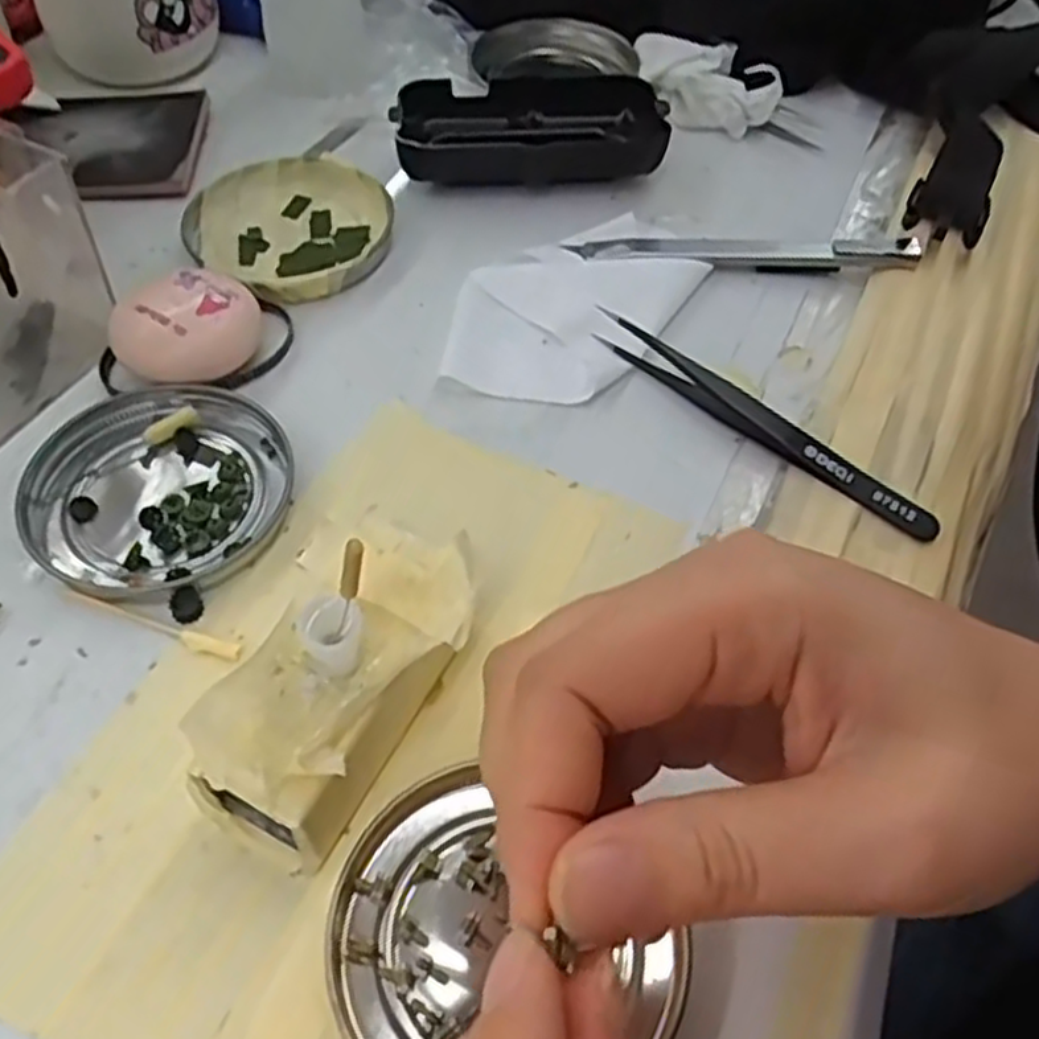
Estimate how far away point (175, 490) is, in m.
0.28
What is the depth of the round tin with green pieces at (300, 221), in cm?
36.4
